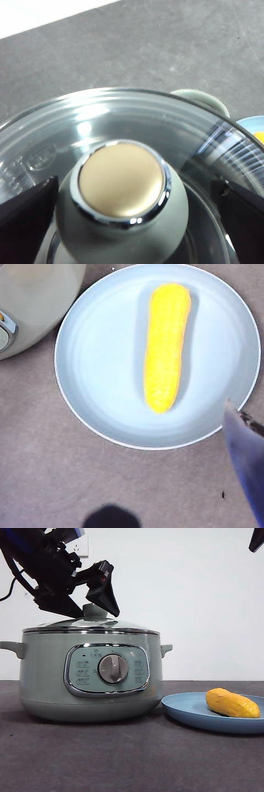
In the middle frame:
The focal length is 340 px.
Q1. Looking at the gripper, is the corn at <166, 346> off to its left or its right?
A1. Right

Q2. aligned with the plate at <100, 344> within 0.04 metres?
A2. No

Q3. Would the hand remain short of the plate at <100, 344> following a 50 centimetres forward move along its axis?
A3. No

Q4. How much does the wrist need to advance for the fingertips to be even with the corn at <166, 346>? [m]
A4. 0.187 metres

